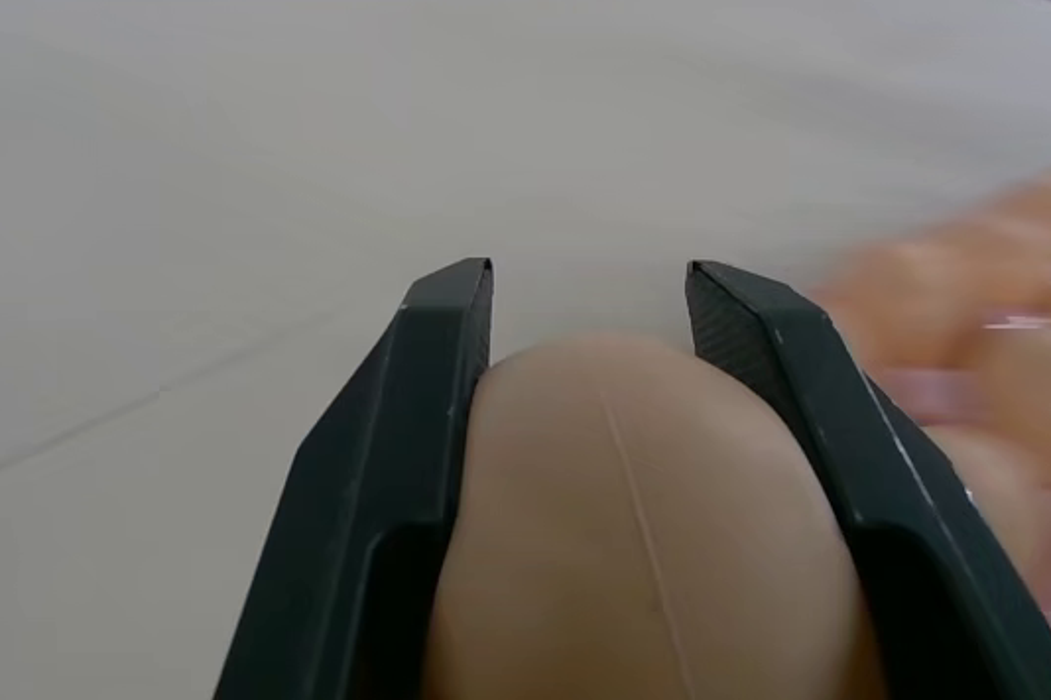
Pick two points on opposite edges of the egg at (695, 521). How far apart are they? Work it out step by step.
Physical size ~ 2.9 cm
Edge pixels: (457, 521), (833, 521)
Size in the image = 833 - 457 = 376 px
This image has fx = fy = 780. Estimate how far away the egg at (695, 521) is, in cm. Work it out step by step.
Depth = focal length * physical size / size in the image = 780 * 2.9 / 376 = 6.0 cm
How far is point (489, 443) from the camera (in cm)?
6.6
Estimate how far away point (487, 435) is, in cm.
6.6
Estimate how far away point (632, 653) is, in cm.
5.4
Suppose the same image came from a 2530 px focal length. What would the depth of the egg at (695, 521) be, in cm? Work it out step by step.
Depth = focal length * physical size / size in the image = 2530 * 2.9 / 376 = 19.5 cm
